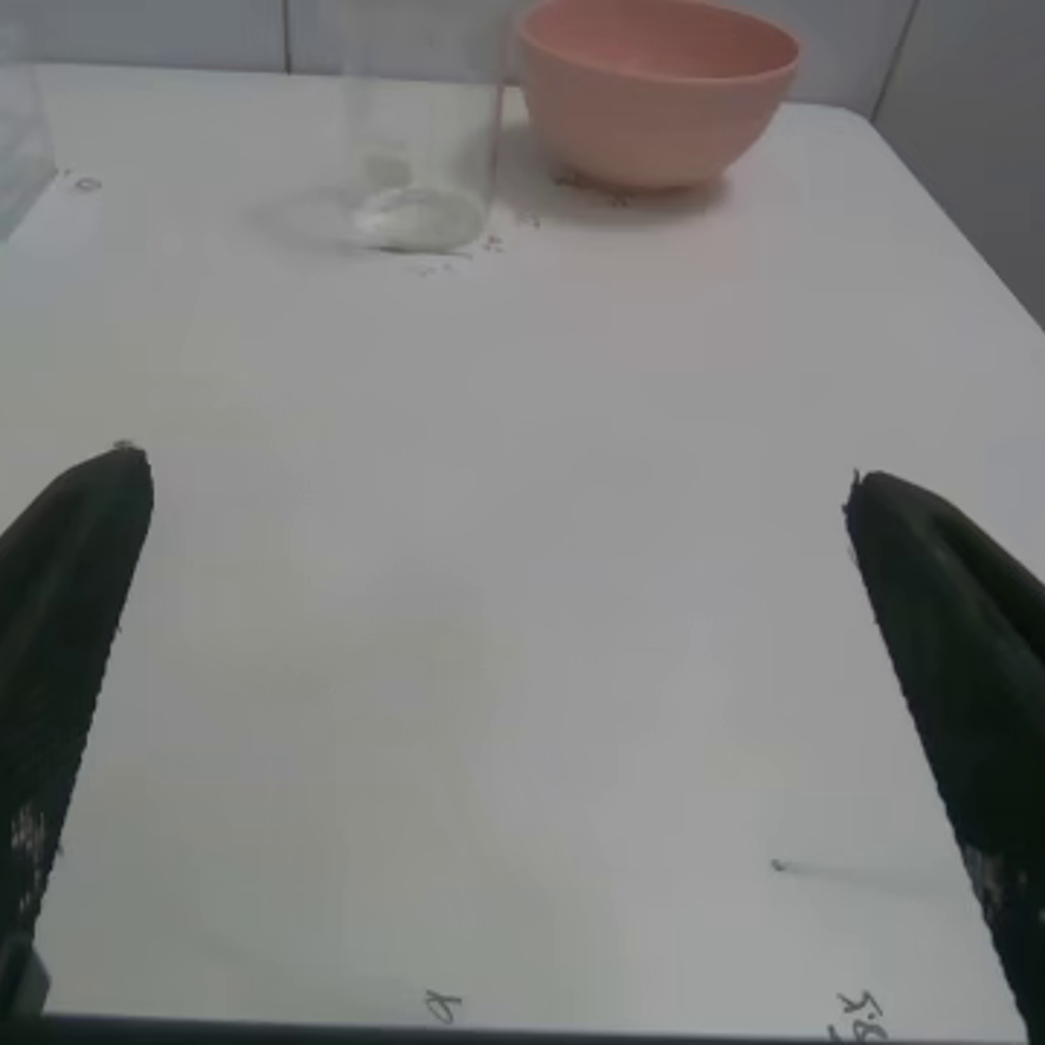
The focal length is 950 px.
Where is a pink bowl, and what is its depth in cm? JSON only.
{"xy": [674, 47], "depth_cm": 54.3}
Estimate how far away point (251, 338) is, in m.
0.40
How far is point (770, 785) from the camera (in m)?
0.25
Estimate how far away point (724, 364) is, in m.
0.40
